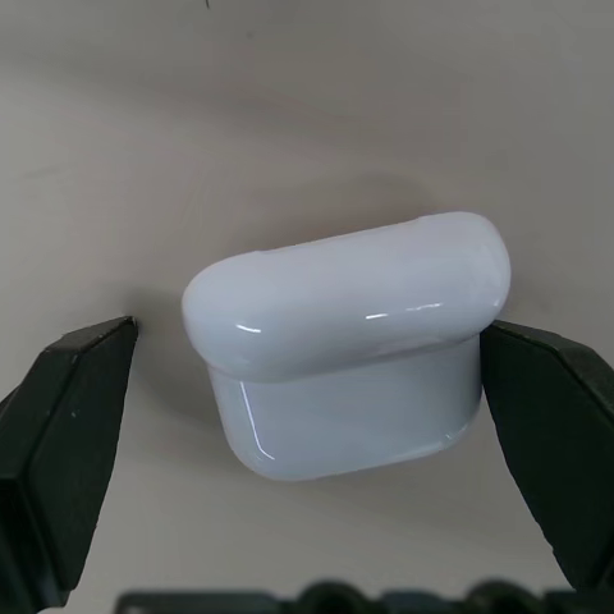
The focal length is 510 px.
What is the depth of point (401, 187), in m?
0.093
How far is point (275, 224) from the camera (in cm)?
9.5
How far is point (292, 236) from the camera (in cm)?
9.6
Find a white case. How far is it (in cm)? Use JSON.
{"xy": [347, 346], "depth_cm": 7.5}
